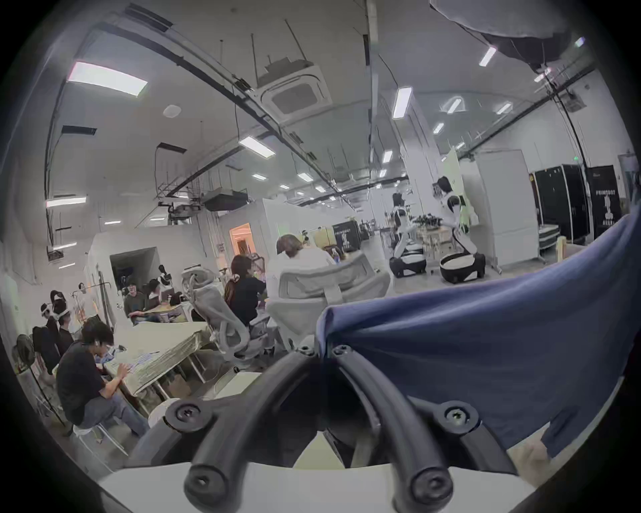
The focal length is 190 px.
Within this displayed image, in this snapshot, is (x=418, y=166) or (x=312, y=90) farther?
(x=418, y=166)

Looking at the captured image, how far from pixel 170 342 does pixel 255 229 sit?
5638 millimetres

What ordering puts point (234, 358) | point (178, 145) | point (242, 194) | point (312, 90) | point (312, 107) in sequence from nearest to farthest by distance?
point (234, 358)
point (312, 90)
point (312, 107)
point (178, 145)
point (242, 194)

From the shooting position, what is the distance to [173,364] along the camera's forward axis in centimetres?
110.3

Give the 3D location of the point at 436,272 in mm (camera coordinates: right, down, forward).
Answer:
(2027, 261, 2924)

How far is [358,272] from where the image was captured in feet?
2.308

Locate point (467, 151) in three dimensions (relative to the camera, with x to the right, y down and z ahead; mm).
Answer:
(4990, -3598, 4523)

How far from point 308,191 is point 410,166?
13.990 ft

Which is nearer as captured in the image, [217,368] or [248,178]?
[217,368]

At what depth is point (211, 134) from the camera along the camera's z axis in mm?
3992

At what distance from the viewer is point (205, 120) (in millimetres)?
3479

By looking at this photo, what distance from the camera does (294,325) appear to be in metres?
0.754

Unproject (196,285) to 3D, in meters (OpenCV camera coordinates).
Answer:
(-0.869, 0.195, 1.133)

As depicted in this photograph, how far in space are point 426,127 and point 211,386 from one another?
717.2 cm

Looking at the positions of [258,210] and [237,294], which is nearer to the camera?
[237,294]

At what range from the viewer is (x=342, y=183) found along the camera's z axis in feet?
24.963

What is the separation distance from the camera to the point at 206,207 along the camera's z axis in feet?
18.970

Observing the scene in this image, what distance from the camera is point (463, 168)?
244.4 cm

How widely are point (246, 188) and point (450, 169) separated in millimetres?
6568

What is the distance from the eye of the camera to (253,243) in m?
6.629

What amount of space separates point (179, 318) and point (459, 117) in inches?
358.48

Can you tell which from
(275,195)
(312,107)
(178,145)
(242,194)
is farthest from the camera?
(275,195)

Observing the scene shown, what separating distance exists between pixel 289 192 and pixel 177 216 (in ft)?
15.117
